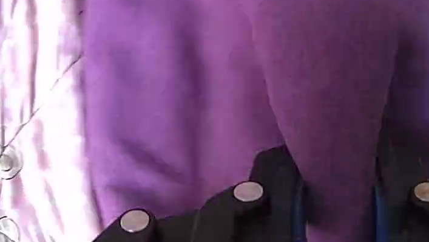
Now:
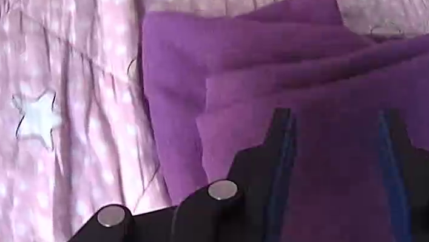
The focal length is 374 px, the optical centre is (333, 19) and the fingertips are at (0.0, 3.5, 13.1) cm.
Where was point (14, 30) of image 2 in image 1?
out of view
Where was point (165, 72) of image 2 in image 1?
out of view
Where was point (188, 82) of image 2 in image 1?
out of view
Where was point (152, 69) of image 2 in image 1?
out of view
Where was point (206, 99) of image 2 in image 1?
out of view
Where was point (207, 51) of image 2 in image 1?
out of view
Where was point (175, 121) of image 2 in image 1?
[110, 14]
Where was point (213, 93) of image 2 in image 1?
out of view
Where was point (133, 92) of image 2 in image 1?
out of view
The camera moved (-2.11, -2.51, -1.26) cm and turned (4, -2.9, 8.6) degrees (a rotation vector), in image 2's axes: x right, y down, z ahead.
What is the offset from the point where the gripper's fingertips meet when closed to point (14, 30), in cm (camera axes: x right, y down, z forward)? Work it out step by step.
Same point in image 1: out of view, so can't triangulate
Depth ≈ 13.0 cm
Right of the camera ≈ -15.3 cm
Down from the camera ≈ 0.5 cm
From the fingertips = (right, down, depth) - fingertips = (-15.3, 0.5, 13.0) - (0.0, 3.5, 13.1) = (-15.3, -3.0, -0.1) cm
Is that point where the fingertips would close? no
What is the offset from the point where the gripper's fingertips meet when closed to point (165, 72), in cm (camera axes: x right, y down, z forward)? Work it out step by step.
Same point in image 1: out of view, so can't triangulate
Depth ≈ 16.3 cm
Right of the camera ≈ -7.9 cm
Down from the camera ≈ 2.5 cm
From the fingertips = (right, down, depth) - fingertips = (-7.9, 2.5, 16.3) - (0.0, 3.5, 13.1) = (-7.9, -1.0, 3.2) cm
Is that point where the fingertips would close? no
